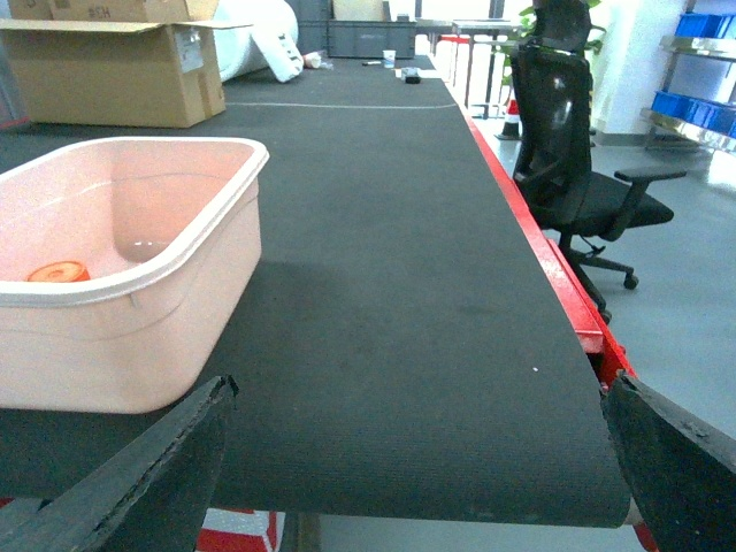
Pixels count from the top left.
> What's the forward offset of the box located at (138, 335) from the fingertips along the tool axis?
About 17.8cm.
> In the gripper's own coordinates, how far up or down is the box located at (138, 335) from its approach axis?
Down 11.6cm.
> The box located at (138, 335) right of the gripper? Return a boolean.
False
